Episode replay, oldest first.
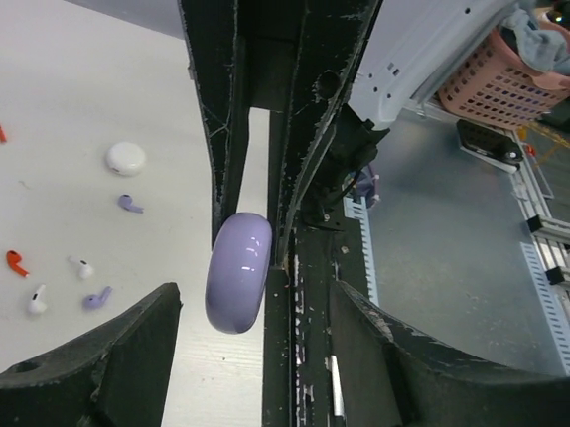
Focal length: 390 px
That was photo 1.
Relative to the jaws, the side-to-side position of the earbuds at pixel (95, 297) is seventeen centimetres left.
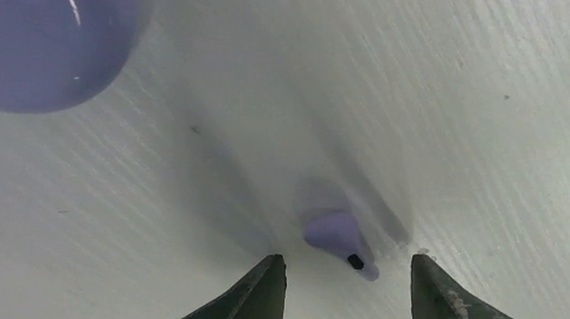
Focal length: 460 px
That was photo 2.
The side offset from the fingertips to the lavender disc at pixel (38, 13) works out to six centimetres left.
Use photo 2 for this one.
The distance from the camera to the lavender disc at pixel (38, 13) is eight centimetres.
